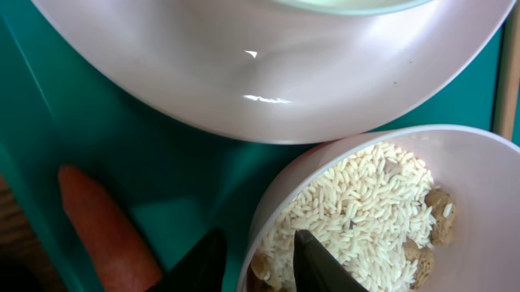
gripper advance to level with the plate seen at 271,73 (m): 0.04
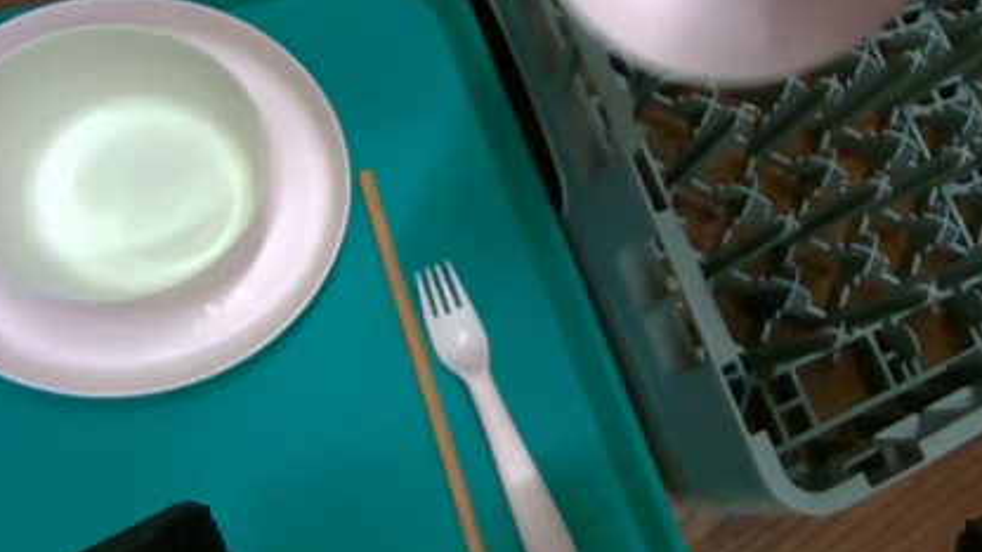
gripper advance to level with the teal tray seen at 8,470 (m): 0.18
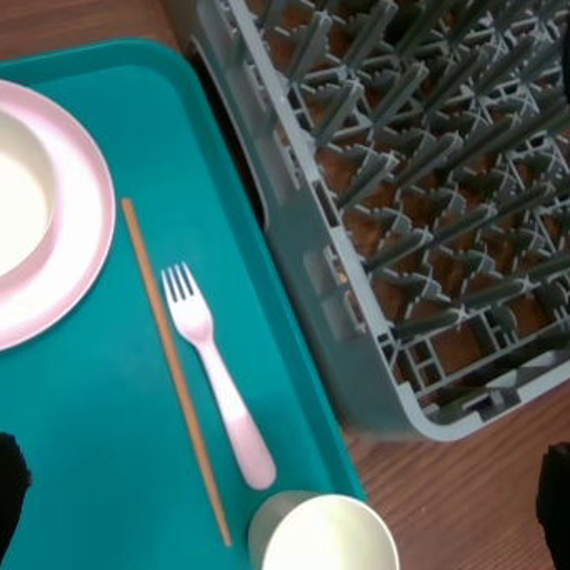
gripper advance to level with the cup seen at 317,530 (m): 0.13
